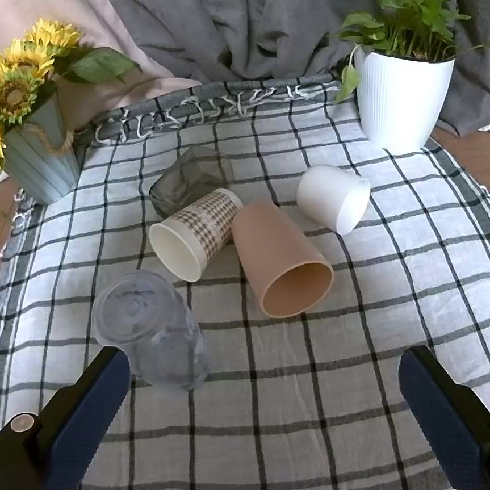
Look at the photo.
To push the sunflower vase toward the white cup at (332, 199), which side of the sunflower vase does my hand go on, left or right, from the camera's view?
Left
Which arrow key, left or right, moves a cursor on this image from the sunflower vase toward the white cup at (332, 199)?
Right
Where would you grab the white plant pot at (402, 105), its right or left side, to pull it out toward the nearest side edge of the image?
Right
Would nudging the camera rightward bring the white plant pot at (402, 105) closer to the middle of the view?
Yes
